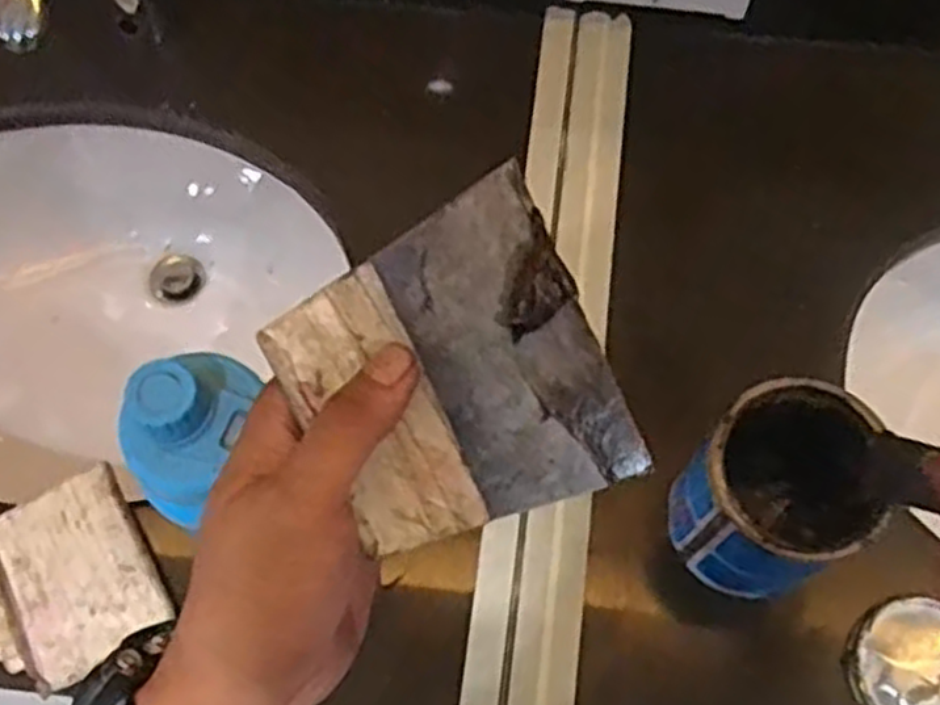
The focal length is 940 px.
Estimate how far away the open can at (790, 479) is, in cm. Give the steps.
Edges: (667, 506), (893, 506)
True size ≈ 14.3 cm
Size in pixels = 893 - 667 = 226 px
Depth = focal length × true size / size in pixels = 940 × 14.3 / 226 = 59.5 cm
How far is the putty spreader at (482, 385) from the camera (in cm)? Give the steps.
Edges: (489, 172), (635, 477)
True size ≈ 11.0 cm
Size in pixels = √((635 - 489)² + (477 - 172)²) = 338 px
Depth = focal length × true size / size in pixels = 940 × 11.0 / 338 = 30.6 cm
